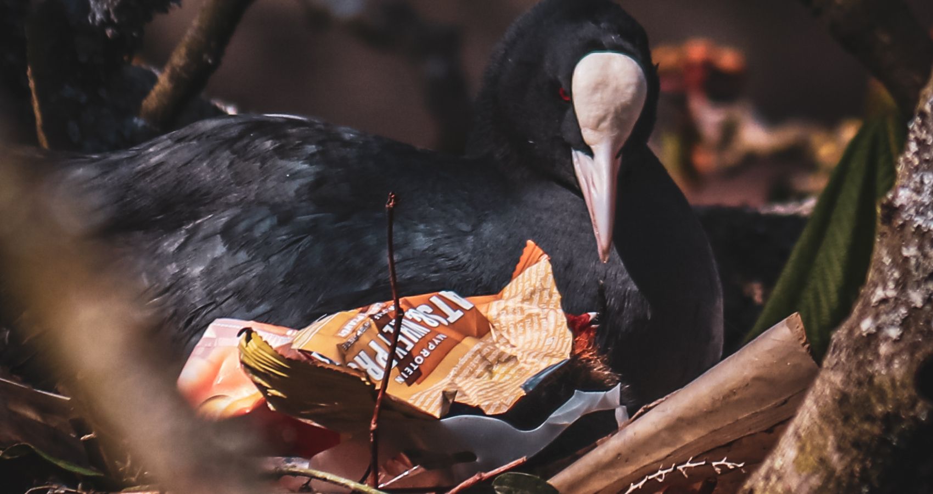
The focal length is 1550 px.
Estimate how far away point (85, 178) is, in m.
0.566
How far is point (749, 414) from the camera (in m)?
0.414
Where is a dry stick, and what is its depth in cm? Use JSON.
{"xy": [392, 347], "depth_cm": 42.0}
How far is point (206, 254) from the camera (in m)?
0.540
